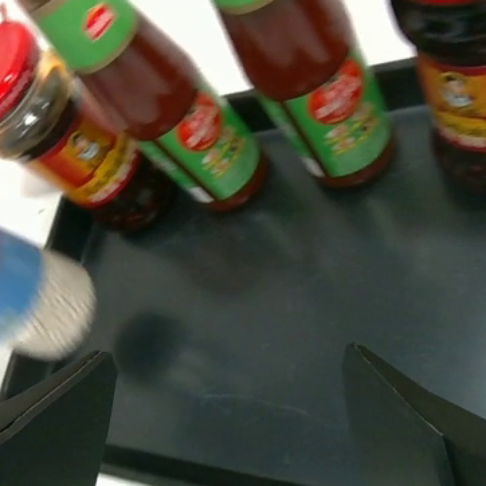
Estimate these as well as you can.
TCP to the jar located at column 11, row 93 along tool axis: 15.7 centimetres
the jar located at column 11, row 93 left or right of hand: left
